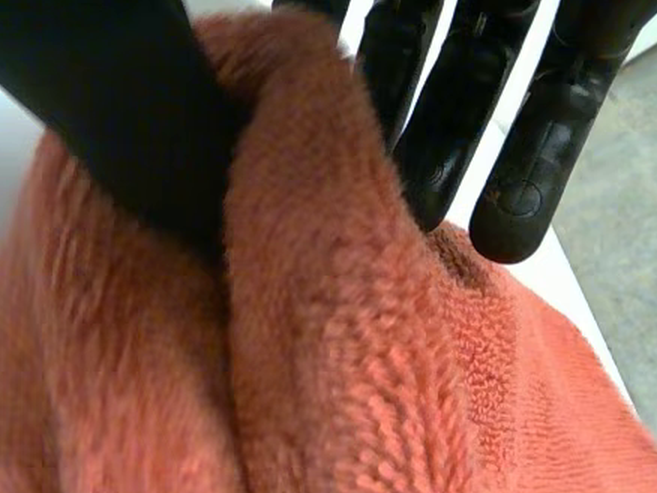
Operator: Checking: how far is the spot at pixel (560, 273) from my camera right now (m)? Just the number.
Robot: 0.631
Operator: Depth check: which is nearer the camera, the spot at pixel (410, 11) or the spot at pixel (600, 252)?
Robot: spot at pixel (410, 11)
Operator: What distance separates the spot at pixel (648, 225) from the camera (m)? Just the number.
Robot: 0.655
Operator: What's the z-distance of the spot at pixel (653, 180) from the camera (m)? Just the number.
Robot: 0.674
